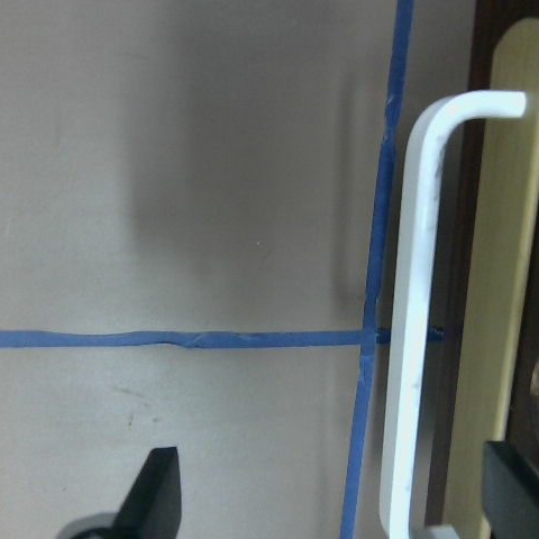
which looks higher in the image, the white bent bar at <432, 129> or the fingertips The white bent bar at <432, 129>.
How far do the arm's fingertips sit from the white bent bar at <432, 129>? About 0.120m.
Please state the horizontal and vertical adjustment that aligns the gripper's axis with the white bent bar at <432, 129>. Right 0.040m, up 0.105m.
